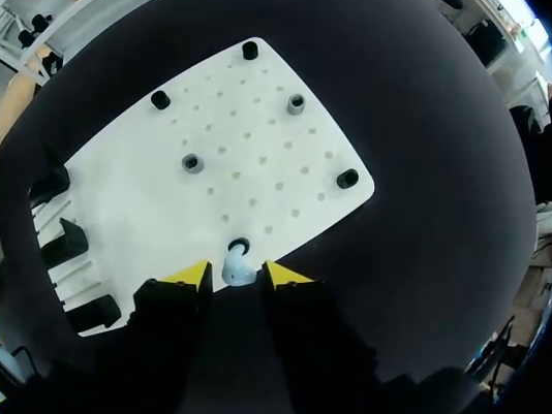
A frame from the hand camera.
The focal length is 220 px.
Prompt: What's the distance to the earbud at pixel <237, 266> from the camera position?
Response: About 0.102 m.

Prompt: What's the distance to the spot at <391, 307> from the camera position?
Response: About 0.144 m.

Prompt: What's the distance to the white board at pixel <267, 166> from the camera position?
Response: About 0.140 m.

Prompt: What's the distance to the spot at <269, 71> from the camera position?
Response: About 0.145 m.

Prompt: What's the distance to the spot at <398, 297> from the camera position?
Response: About 0.145 m.

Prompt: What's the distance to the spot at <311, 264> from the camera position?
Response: About 0.143 m.

